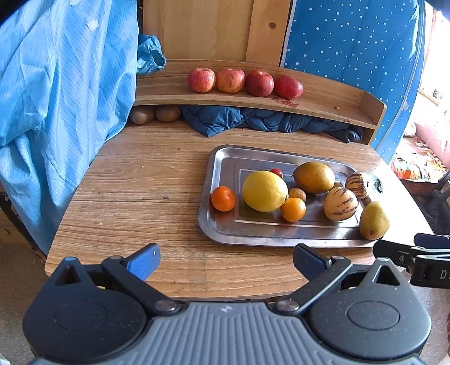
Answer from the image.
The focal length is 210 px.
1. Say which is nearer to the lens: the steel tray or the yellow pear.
yellow pear
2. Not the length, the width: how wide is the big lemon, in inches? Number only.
2.4
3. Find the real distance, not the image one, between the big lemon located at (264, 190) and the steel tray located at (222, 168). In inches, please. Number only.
4.4
